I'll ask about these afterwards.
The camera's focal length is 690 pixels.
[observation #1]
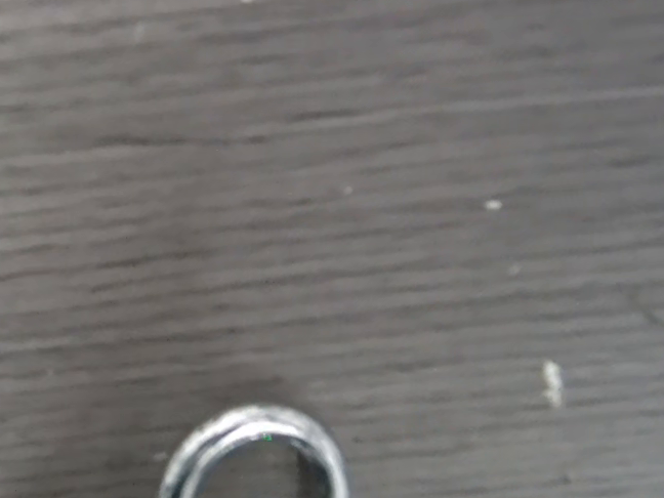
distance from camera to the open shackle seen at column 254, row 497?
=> 3.7 inches
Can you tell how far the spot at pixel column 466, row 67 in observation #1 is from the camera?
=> 3.6 inches
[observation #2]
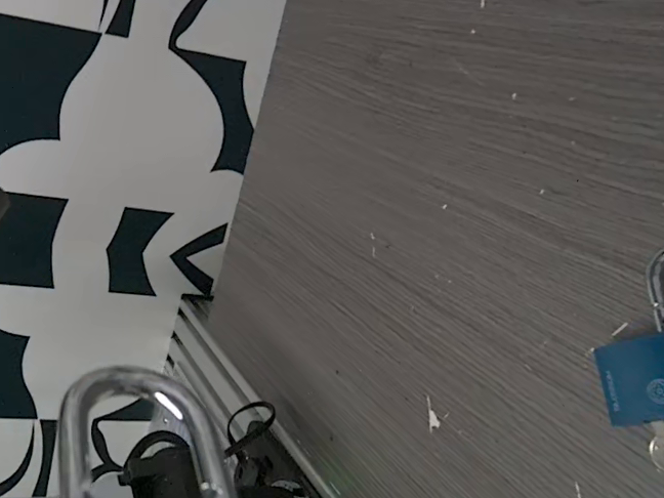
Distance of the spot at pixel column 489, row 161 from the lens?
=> 18.6 inches
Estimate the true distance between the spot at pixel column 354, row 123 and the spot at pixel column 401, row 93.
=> 2.0 inches
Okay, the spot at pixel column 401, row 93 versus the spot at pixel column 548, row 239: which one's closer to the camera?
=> the spot at pixel column 548, row 239
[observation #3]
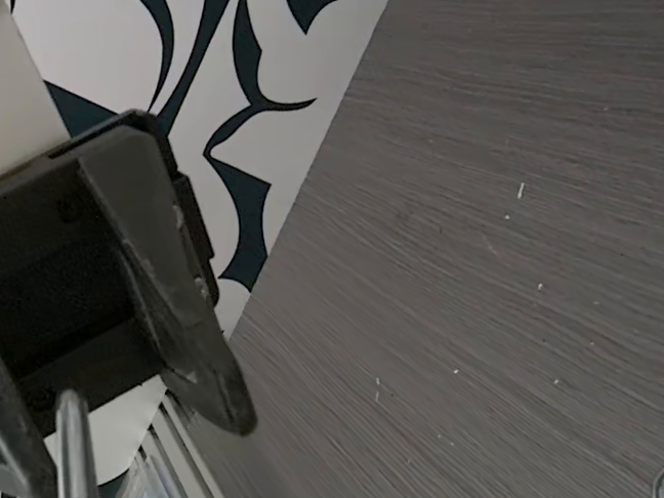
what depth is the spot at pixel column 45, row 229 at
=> 6.2 inches
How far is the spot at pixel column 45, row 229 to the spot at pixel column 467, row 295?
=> 16.1 inches
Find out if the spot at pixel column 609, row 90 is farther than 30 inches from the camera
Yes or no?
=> no
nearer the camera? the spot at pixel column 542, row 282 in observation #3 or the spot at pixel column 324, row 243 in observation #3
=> the spot at pixel column 542, row 282 in observation #3
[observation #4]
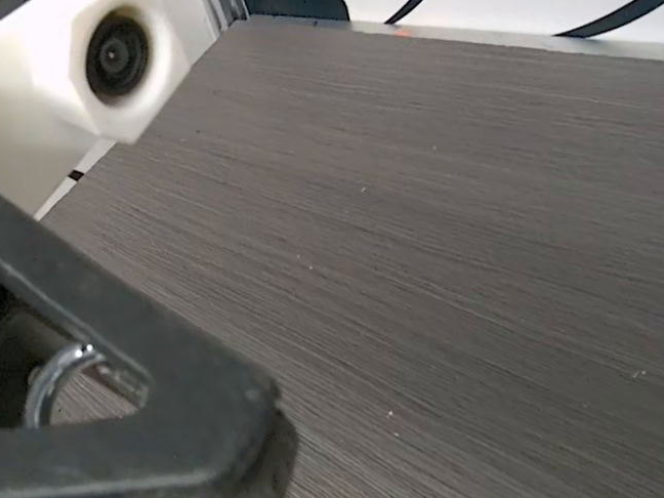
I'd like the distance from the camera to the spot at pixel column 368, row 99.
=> 24.2 inches
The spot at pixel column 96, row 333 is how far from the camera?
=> 3.6 inches
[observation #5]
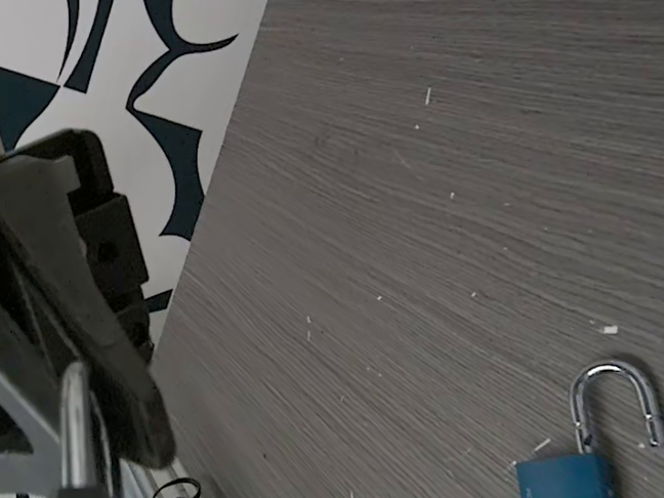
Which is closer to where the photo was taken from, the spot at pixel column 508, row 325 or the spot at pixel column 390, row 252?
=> the spot at pixel column 508, row 325
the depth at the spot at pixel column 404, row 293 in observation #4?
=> 18.6 inches
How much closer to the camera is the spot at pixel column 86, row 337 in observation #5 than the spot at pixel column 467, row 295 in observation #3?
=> 16.4 inches
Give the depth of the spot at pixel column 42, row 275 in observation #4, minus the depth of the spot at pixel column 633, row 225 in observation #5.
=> -10.6 inches
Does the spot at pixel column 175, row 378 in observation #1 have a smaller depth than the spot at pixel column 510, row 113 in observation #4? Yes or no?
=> yes
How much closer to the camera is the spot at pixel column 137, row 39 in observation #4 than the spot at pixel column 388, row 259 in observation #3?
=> 17.5 inches
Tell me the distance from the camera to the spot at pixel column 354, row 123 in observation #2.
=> 23.0 inches
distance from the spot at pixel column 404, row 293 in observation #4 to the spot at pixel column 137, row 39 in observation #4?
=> 13.0 inches
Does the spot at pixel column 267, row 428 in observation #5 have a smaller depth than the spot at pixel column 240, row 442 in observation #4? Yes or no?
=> no
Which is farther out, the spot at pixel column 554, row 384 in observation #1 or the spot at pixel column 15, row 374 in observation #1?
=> the spot at pixel column 554, row 384 in observation #1
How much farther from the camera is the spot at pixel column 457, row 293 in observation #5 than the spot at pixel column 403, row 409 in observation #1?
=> 13.0 inches
